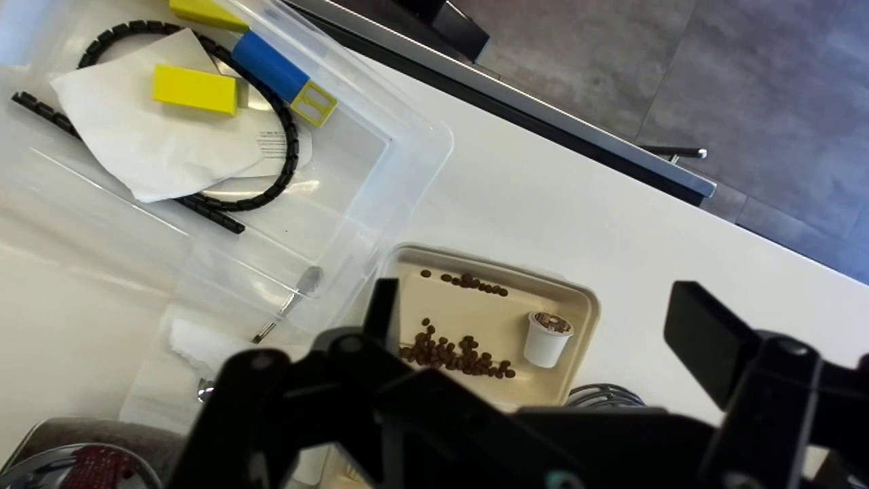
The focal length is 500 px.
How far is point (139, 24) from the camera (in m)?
0.41
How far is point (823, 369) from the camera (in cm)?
11.1
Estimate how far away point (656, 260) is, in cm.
57.8
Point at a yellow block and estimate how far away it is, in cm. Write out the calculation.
Location: (185, 87)
Opposite edges: (192, 107), (198, 71)
Size in the image = sqrt((198 - 192)**2 + (107 - 71)**2) = 36 px
True size ~ 2.9 cm
Distance from the camera = focal length * true size / size in the image = 500 * 2.9 / 36 = 40.3 cm
